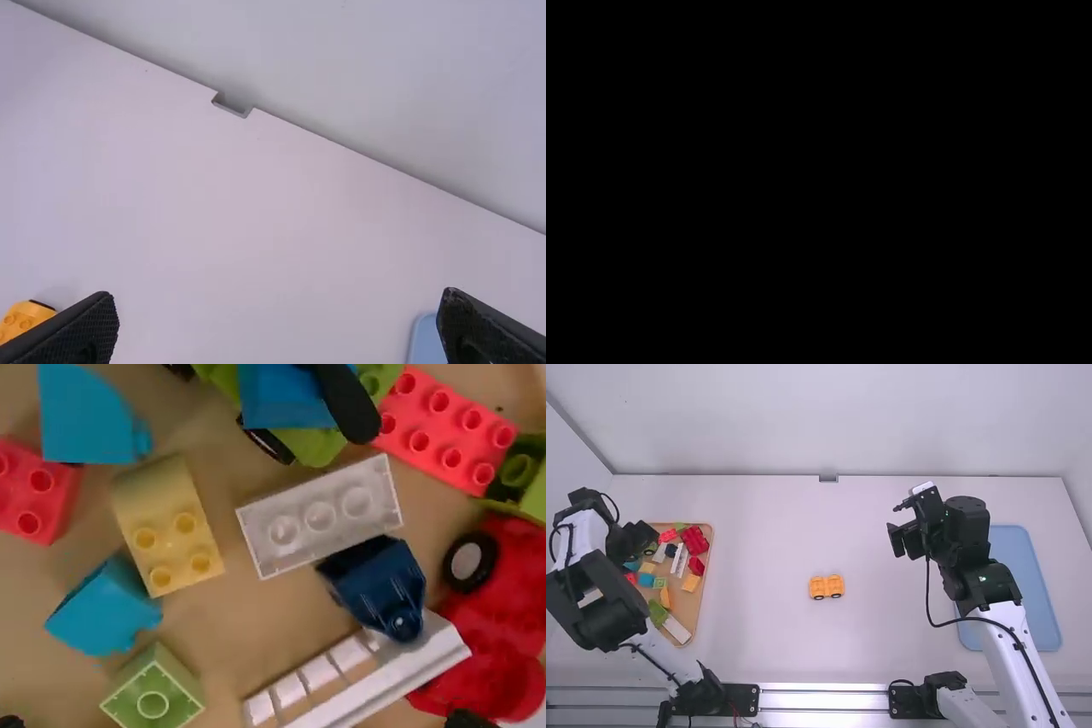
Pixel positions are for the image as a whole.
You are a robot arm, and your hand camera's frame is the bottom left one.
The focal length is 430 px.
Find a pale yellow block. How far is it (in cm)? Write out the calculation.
Pixel: (167, 522)
Edge pixels: (141, 464), (187, 586)
Size in pixels = sqrt((187 - 141)**2 + (586 - 464)**2) = 130 px
True size ~ 5.3 cm
Distance = focal length * true size / size in pixels = 430 * 5.3 / 130 = 17.5 cm
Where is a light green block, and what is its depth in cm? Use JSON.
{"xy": [154, 696], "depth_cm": 18.9}
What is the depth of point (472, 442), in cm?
18.0
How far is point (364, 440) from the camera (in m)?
0.12
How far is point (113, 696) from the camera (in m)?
0.18
